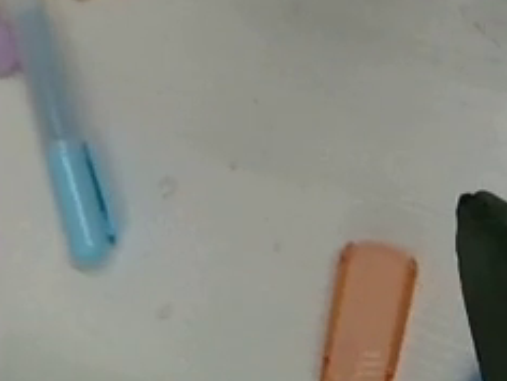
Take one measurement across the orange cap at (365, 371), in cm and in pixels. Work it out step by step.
Real size ≈ 2.4 cm
Endpoints: (322, 362), (393, 377)
Apparent size = √((393 - 322)² + (377 - 362)²) = 73 px
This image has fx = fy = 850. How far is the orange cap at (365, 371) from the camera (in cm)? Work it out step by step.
Distance = focal length · real size / apparent size = 850 · 2.4 / 73 = 27.9 cm
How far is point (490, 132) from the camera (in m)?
0.295
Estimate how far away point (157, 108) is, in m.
0.323
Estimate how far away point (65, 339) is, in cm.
31.8
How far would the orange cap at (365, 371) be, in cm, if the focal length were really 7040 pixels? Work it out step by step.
Distance = focal length · real size / apparent size = 7040 · 2.4 / 73 = 231.5 cm
